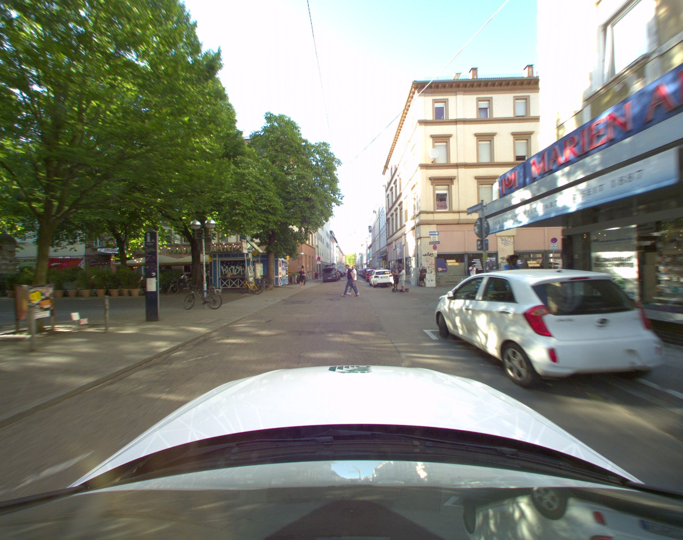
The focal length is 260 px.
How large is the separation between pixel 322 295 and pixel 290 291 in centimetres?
391

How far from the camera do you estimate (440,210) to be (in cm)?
2073

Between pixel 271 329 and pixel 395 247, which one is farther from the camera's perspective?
pixel 395 247

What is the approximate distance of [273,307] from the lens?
10811 millimetres

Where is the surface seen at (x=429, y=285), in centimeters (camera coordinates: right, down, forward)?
(654, 129, 2015)

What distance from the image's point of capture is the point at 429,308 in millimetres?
9813

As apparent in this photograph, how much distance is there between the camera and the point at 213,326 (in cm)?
735

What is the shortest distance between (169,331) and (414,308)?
7765 mm

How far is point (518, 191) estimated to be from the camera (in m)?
6.20

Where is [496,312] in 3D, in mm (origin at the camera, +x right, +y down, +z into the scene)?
(2201, 630, 3735)

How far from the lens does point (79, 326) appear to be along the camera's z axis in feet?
24.0

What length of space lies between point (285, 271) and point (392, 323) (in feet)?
63.7

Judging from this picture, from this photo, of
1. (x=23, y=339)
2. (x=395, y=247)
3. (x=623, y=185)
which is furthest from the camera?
(x=395, y=247)

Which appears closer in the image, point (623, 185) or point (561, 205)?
point (623, 185)

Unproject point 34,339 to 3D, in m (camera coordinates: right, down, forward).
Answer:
(-7.30, 1.64, 5.99)

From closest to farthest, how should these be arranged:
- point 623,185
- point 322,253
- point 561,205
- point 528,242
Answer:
1. point 623,185
2. point 561,205
3. point 528,242
4. point 322,253

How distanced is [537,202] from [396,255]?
84.4 ft

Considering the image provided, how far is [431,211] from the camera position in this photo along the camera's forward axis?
20435mm

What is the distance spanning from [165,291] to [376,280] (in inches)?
617

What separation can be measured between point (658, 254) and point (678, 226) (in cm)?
60

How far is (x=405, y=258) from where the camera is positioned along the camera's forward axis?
86.3 feet

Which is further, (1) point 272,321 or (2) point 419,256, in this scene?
(2) point 419,256

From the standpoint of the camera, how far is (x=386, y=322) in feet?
23.8
